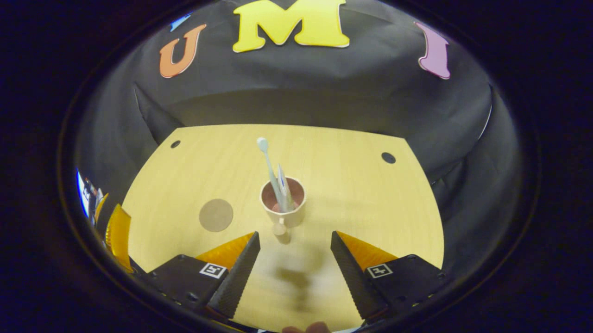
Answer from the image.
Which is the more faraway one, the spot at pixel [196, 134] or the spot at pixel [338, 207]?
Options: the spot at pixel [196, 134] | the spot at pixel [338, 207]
the spot at pixel [196, 134]
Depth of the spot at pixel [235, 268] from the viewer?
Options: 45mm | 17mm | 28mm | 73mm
73mm
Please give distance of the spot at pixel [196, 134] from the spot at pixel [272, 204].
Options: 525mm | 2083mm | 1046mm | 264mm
525mm
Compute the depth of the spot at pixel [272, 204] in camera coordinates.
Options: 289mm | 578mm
289mm
